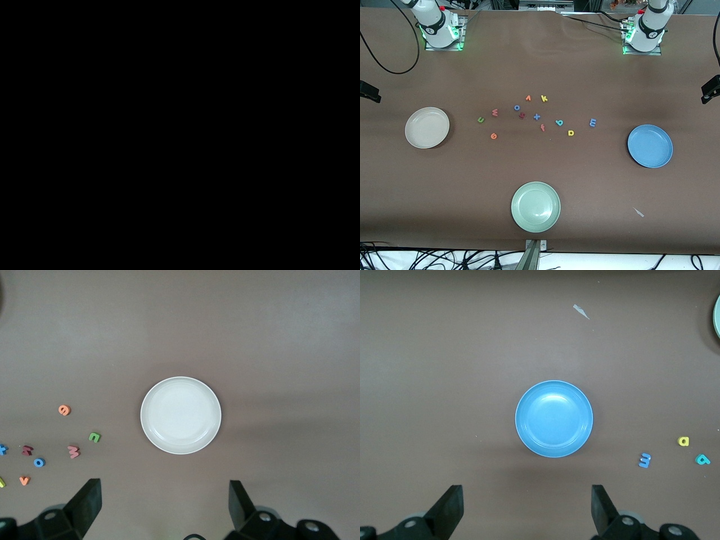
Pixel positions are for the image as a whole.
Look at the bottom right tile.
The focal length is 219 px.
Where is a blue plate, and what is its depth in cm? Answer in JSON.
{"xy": [555, 419], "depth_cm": 57.1}
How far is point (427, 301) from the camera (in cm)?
57.2
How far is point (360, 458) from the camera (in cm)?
59.6
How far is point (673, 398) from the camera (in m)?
0.57
